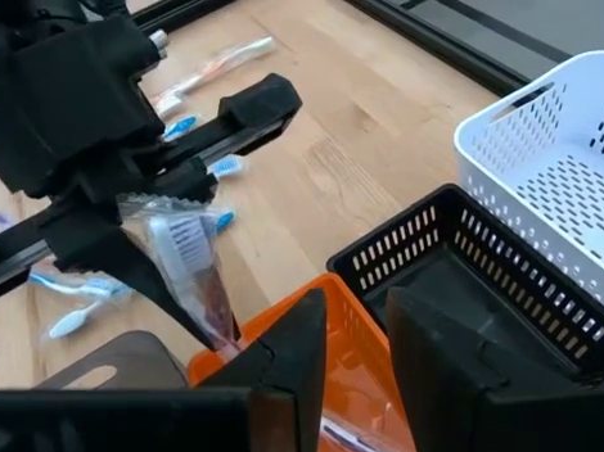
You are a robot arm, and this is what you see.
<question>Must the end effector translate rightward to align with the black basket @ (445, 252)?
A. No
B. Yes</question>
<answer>B.</answer>
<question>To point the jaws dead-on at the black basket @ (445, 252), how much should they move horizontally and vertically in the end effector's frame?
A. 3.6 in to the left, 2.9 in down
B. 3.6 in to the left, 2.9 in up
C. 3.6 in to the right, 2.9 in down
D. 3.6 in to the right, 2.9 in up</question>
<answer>C.</answer>
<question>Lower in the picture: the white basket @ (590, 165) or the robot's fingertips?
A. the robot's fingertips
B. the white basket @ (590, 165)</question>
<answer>A.</answer>
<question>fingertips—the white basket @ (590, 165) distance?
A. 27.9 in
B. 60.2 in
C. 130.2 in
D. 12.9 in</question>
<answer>D.</answer>
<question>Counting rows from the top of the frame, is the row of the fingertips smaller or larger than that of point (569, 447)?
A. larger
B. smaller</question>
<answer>B.</answer>
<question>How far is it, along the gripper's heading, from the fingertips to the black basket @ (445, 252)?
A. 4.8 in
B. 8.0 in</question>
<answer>B.</answer>
